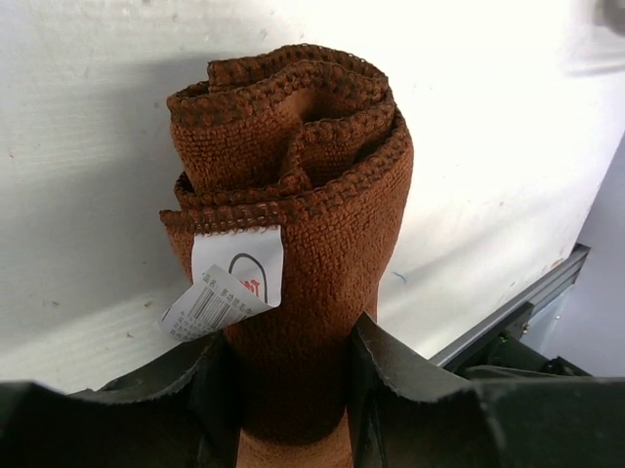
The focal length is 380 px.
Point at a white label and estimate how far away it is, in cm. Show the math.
Location: (250, 255)
Opposite edges: (191, 266), (282, 266)
Size in pixels = 282 - 191 = 91 px
Physical size ≈ 2.3 cm
Distance from the camera = focal length * physical size / size in pixels = 380 * 2.3 / 91 = 9.6 cm
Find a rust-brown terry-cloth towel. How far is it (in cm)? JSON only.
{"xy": [291, 138], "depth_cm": 9.8}
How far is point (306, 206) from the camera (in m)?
0.09
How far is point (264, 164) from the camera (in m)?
0.10
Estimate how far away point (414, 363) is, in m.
0.08
